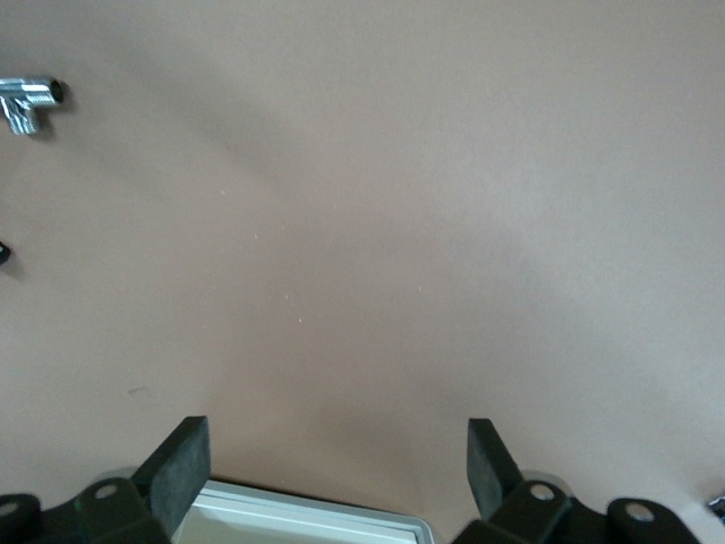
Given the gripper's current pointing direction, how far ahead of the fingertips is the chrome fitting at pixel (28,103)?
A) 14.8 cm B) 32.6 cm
A) 14.8 cm
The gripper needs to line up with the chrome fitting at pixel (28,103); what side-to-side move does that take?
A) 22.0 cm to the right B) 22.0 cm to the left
B) 22.0 cm to the left
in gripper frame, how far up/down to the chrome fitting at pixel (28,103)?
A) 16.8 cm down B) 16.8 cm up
B) 16.8 cm up
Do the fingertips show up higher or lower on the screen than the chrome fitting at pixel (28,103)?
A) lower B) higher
A) lower
